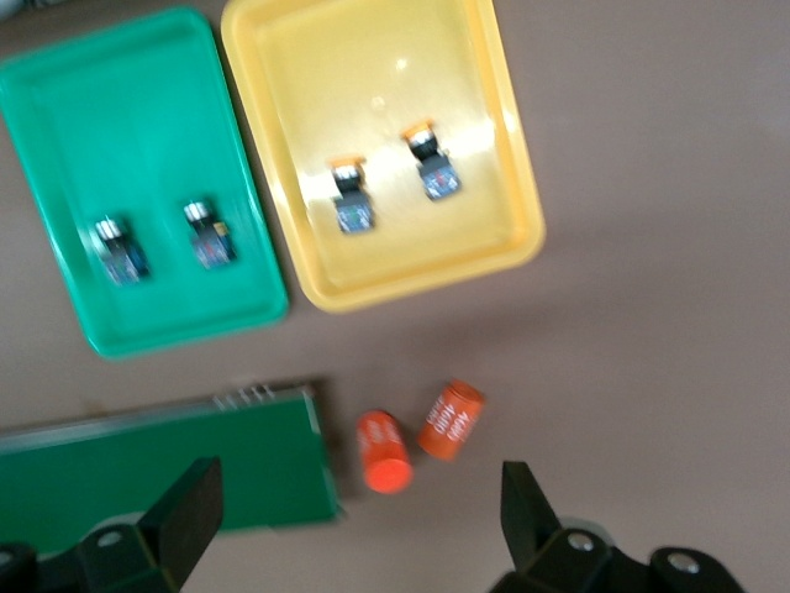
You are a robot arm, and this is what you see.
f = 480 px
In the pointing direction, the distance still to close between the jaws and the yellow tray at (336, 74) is 36.7 cm.
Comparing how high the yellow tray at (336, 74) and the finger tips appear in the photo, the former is higher.
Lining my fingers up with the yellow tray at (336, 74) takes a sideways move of 5.0 cm left.
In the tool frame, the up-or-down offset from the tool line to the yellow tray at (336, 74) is 25.4 cm up.
